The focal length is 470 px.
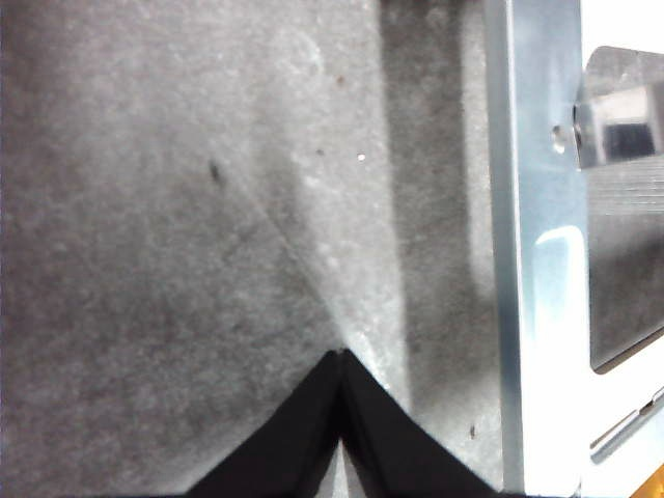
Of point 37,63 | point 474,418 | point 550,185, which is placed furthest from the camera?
point 474,418

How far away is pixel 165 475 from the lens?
0.10m

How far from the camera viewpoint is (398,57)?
0.13 m

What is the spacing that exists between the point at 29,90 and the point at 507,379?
115 mm

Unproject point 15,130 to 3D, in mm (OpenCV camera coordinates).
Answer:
(-58, -21, 84)

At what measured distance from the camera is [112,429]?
98mm

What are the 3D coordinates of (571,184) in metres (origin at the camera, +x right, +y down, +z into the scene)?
(0.054, -0.015, 0.111)

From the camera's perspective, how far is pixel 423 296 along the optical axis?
0.15 m

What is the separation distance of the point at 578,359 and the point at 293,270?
0.08 metres

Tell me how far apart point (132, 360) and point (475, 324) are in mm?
109

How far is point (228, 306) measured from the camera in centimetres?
11.0

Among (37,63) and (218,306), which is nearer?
(37,63)

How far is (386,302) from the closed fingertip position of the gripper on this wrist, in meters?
0.02

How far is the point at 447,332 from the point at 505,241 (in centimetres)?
5.8

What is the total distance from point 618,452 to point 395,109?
0.385ft

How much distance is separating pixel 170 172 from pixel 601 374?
0.12 metres

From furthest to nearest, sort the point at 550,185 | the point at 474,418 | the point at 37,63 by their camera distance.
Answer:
the point at 474,418 > the point at 550,185 > the point at 37,63

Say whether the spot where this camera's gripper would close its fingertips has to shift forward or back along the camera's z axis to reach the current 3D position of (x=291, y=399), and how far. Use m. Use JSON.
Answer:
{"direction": "back", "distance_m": 0.029}

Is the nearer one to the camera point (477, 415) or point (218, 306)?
point (218, 306)

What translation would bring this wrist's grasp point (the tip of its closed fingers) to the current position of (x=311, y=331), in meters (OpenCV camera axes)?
(-0.008, -0.008, 0.000)

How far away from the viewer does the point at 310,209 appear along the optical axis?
0.394 feet

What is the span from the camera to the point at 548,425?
11.5 centimetres

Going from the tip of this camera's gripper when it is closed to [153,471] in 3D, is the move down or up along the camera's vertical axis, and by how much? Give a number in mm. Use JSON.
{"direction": "down", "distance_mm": 19}

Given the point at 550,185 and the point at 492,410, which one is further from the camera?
the point at 492,410

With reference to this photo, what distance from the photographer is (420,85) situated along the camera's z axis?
0.451 ft

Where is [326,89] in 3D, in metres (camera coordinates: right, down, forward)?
(-0.003, -0.041, 0.120)

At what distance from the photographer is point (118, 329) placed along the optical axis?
0.10 meters
